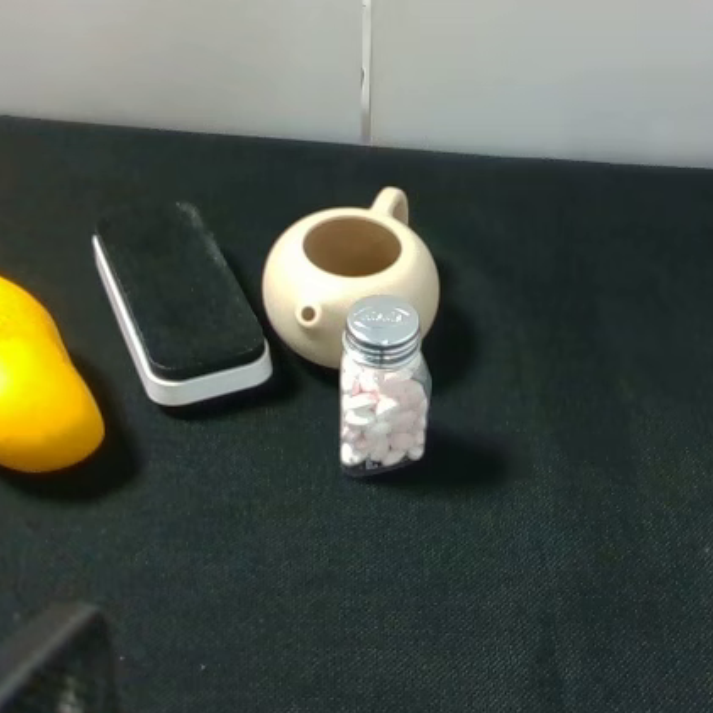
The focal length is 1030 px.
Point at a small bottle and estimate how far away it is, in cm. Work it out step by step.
Pixel: (385, 381)
Edge pixels: (341, 385), (431, 385)
Apparent size = 431 - 341 = 90 px
True size ~ 3.9 cm
Distance from the camera = focal length * true size / apparent size = 1030 * 3.9 / 90 = 44.6 cm
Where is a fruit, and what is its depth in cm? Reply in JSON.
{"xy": [12, 398], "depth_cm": 42.7}
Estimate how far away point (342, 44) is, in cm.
62.6
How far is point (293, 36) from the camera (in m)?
0.621
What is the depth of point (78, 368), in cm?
50.1
